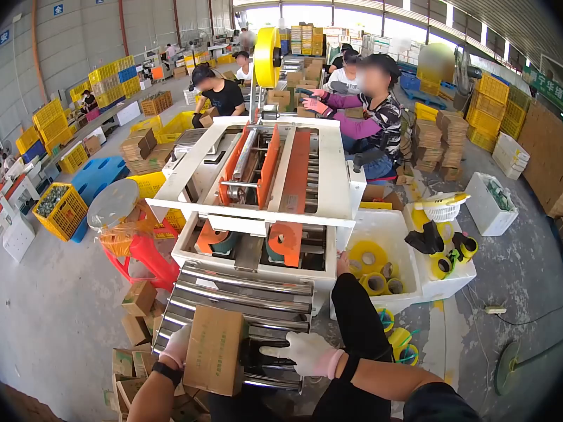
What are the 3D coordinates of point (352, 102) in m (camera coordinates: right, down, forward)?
(0.510, -0.776, 1.343)

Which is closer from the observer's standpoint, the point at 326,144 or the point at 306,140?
the point at 326,144

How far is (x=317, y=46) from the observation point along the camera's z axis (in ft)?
25.813

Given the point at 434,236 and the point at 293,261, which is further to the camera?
the point at 434,236

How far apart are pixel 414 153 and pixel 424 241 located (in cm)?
154.4

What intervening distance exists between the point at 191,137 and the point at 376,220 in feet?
4.632

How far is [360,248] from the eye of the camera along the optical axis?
1.222 metres

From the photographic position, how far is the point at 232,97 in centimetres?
189.0

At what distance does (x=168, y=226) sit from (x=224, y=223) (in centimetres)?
85.8

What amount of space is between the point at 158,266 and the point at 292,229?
805 mm

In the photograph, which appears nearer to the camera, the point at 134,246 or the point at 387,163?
the point at 134,246

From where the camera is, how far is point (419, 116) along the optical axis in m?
2.734

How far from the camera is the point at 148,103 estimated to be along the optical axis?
3.304m

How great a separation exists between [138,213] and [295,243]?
77.5cm

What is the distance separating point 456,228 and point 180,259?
1.309 metres

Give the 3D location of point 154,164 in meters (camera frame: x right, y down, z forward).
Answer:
(-1.020, -0.369, 1.490)

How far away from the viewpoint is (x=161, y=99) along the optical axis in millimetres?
3419

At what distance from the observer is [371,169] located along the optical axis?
1366 mm

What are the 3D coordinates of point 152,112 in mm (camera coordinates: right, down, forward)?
(-2577, -1960, 3404)

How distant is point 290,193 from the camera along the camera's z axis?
72.9cm

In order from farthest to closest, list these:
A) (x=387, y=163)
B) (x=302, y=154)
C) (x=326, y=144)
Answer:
1. (x=387, y=163)
2. (x=302, y=154)
3. (x=326, y=144)

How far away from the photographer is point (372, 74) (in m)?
0.959

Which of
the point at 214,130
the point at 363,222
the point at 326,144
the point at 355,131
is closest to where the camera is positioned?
the point at 326,144
